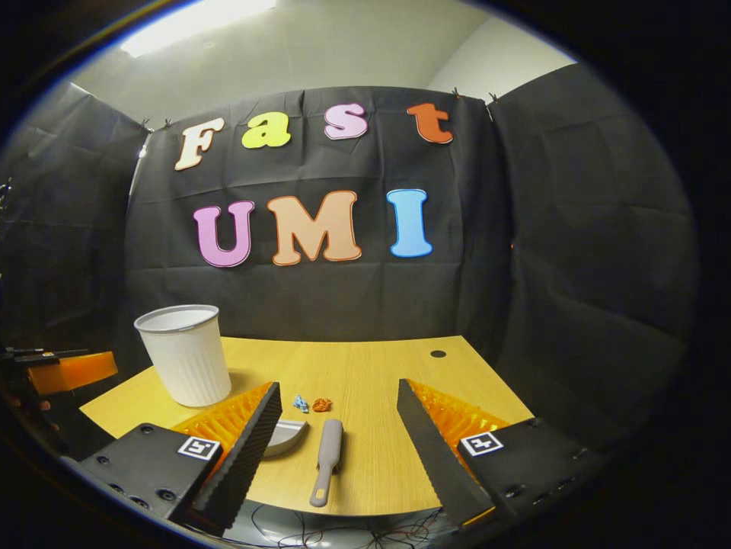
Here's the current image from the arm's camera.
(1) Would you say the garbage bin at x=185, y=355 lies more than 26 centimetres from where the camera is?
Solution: Yes.
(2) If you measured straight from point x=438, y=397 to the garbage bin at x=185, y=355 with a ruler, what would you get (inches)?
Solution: 19.6 inches.
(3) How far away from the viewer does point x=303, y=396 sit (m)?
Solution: 0.514 metres.
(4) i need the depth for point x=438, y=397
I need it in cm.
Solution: 11.6 centimetres.
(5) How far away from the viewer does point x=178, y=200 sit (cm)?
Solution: 85.4 centimetres.
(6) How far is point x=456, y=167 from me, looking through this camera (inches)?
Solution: 34.9 inches.
